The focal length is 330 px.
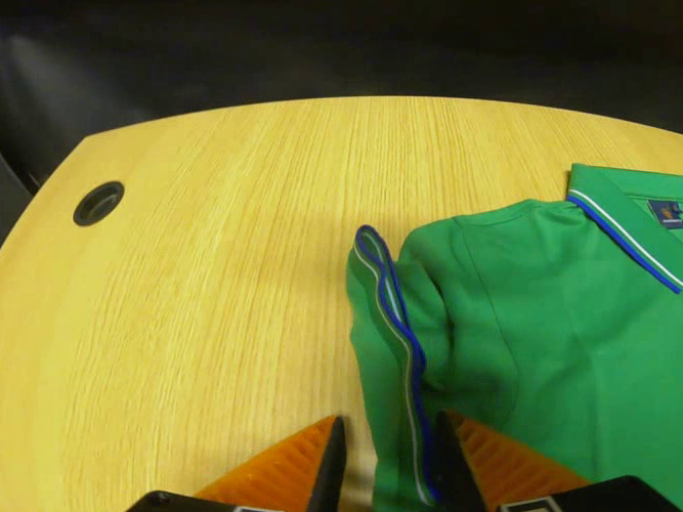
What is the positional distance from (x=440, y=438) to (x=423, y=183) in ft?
0.528

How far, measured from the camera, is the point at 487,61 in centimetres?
20.9

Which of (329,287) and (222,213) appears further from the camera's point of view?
(222,213)

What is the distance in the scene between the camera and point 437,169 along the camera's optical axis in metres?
0.200

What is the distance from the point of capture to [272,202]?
0.200 metres

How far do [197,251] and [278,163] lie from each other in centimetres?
8.8

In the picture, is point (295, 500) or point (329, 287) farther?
point (329, 287)

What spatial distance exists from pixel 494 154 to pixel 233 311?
8.05 inches

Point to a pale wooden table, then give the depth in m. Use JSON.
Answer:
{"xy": [186, 294], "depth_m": 0.172}

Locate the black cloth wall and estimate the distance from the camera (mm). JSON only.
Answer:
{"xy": [381, 38], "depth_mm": 204}

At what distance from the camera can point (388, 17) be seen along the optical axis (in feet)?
0.610

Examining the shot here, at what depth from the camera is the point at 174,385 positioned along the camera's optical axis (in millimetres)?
146

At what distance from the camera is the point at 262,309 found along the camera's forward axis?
0.164 metres

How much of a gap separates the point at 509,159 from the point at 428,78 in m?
0.110

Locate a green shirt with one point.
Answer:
(596, 345)

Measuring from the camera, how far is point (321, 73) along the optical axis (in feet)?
0.787

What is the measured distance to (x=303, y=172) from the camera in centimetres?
21.0

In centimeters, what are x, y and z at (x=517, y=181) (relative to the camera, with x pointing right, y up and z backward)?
(11.5, 5.7, -19.0)

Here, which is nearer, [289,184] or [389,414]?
[389,414]

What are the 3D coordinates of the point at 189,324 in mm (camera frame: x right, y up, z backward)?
(-84, -41, -163)
